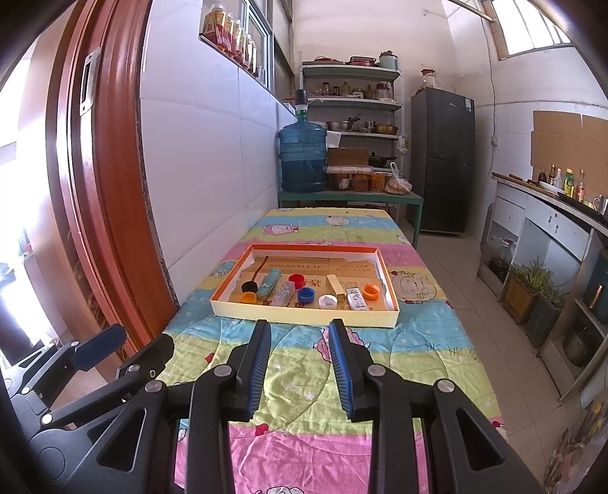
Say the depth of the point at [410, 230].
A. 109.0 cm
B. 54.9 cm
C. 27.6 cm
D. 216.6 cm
D.
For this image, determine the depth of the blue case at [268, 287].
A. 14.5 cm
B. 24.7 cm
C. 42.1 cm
C.
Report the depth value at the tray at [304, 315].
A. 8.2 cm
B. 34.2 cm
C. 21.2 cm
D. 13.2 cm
B.
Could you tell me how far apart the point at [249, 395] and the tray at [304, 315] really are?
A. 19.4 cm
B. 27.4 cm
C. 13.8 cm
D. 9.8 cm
B.
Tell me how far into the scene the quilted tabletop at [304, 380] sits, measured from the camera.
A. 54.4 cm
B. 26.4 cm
B.
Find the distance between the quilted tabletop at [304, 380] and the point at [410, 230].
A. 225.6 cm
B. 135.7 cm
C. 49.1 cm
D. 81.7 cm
A.
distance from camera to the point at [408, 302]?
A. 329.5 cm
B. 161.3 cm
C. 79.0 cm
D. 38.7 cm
D.
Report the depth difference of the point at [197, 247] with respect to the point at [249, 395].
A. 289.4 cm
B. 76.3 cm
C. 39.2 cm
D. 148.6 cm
C.
